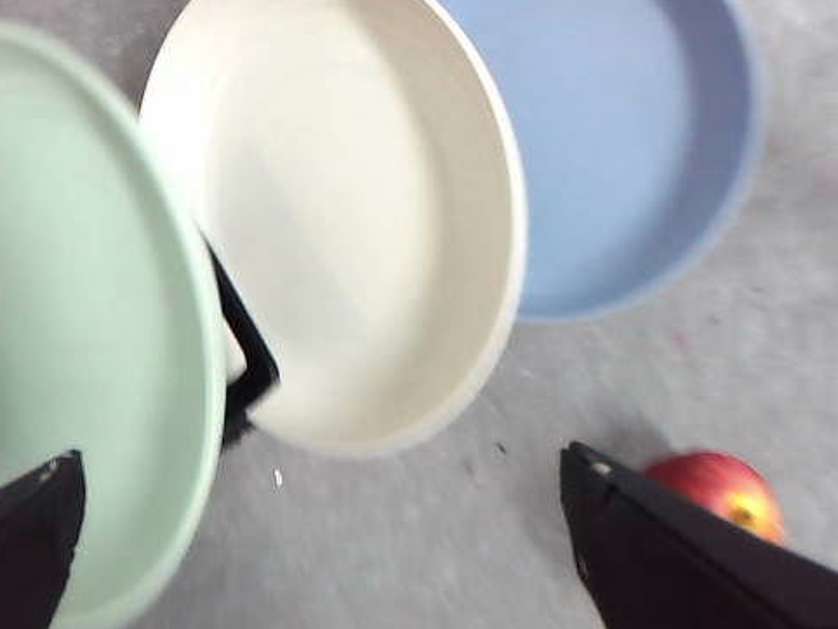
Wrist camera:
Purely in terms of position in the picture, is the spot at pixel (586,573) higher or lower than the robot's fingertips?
In the picture, the spot at pixel (586,573) appears lower than the robot's fingertips.
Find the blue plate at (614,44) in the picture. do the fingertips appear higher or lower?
The fingertips are lower in the picture.
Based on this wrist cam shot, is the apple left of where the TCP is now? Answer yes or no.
no
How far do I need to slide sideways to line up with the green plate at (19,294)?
To line the gripper up with the green plate at (19,294), it needs to move 0.115 m to the left.
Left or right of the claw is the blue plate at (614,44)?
To bring the tool in line with the blue plate at (614,44), nudge it right.
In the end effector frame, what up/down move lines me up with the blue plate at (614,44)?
In the eye-in-hand camera, the up/down gap between the gripper's aim and the blue plate at (614,44) is 0.059 m up.
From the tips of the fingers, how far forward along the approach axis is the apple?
Moving straight along its axis, the tool tip reaches the level of the apple after 0.222 m.
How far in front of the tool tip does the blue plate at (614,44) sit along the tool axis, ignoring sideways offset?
Along the tool axis, the blue plate at (614,44) sits beyond the tool tip by 0.310 m.
